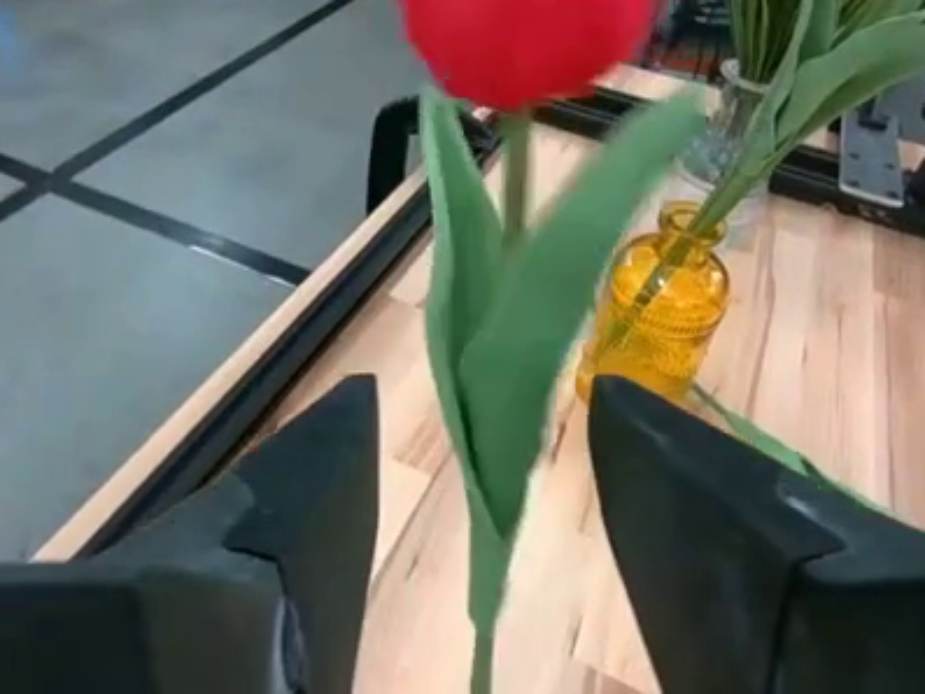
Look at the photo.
Q1. Would a person carrying the green stem at (513, 126) over to the leaf at (907, 43) have to move it toward the right or the left side of the photo?
A1. right

Q2. Does pushing the gripper 7 centimeters ahead make its fingertips undershoot the leaf at (907, 43)? (yes/no)
A2. yes

Q3. Is the leaf at (907, 43) at a larger or smaller distance from the camera than the green stem at (513, 126)? Say farther or closer.
A3. farther

